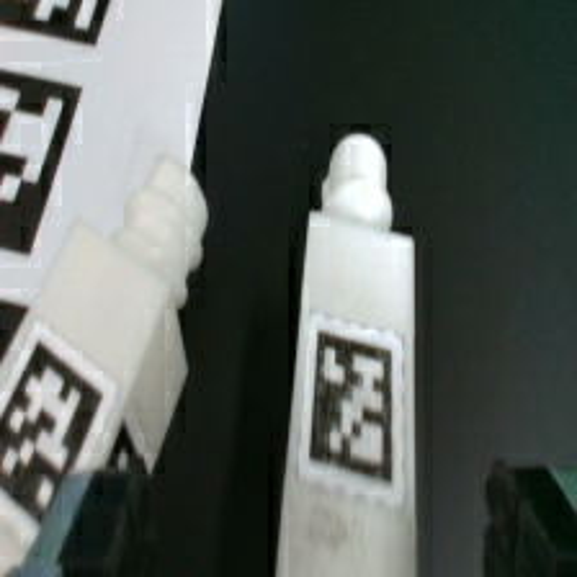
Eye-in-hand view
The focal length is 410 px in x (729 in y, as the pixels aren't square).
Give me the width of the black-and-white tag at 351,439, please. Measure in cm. From the image, the width of the black-and-white tag at 351,439 is estimated at 2.4 centimeters.
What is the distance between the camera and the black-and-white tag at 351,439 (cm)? In this image, the depth of the black-and-white tag at 351,439 is roughly 9.7 centimeters.
